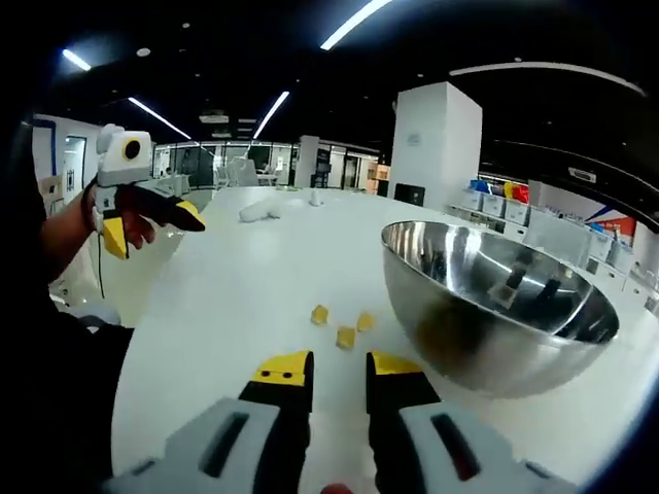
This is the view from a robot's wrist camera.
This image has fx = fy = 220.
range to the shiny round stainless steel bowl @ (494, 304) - 0.152m
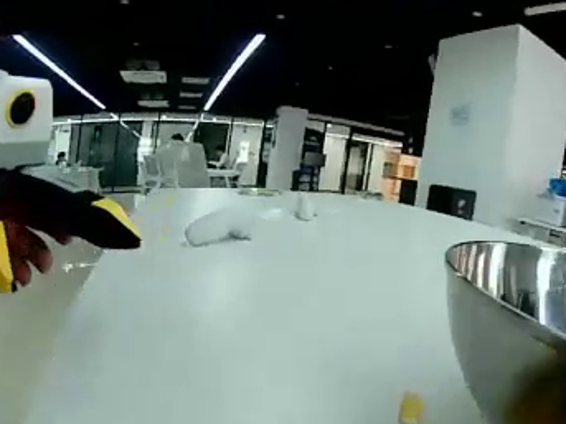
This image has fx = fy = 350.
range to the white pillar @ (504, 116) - 2.453m
